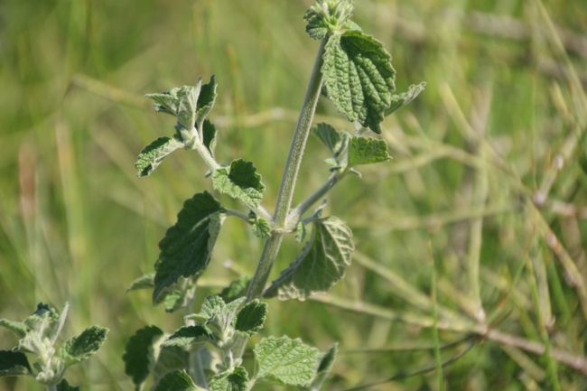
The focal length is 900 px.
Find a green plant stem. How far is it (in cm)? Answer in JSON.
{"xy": [286, 189], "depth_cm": 27.5}
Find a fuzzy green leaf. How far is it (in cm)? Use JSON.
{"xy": [188, 241], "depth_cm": 28.2}
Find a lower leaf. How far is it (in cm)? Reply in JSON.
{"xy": [316, 262], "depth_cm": 30.1}
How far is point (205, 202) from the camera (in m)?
0.28
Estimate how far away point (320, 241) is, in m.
0.30
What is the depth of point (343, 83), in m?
0.26
